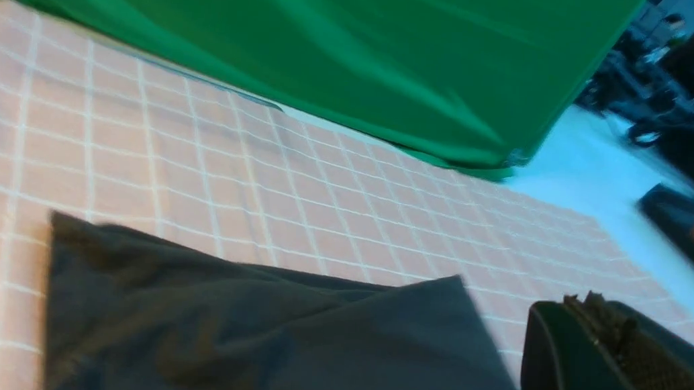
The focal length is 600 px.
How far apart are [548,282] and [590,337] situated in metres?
0.671

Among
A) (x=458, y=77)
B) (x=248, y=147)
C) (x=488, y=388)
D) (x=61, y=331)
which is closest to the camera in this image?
(x=61, y=331)

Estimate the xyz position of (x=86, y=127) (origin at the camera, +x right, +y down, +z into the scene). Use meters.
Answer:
(-0.208, -0.054, 0.487)

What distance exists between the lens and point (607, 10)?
0.776 metres

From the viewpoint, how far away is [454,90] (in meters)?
0.780

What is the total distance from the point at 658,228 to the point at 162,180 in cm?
97.6

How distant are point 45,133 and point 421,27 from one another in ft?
1.402

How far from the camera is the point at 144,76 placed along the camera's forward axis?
0.589 meters

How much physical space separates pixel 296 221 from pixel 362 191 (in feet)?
0.421

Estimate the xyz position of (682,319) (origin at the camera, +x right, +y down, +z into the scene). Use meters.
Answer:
(0.470, 0.174, 0.853)

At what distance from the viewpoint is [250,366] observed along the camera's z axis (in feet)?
1.239

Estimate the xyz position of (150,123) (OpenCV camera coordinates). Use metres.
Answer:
(-0.174, -0.063, 0.535)

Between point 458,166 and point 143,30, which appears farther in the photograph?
point 458,166

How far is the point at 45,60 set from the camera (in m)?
0.521

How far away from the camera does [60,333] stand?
33.5 centimetres

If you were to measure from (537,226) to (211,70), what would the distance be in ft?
1.614

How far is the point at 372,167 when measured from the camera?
0.714 meters

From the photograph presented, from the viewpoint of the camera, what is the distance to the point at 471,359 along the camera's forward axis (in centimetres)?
47.2

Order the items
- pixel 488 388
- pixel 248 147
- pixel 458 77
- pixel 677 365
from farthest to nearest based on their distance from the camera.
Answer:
pixel 458 77, pixel 248 147, pixel 488 388, pixel 677 365

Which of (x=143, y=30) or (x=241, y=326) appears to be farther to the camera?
(x=143, y=30)

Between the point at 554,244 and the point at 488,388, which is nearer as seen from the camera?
the point at 488,388

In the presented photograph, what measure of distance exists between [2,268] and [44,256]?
0.026 meters

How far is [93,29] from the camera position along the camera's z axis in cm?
60.2
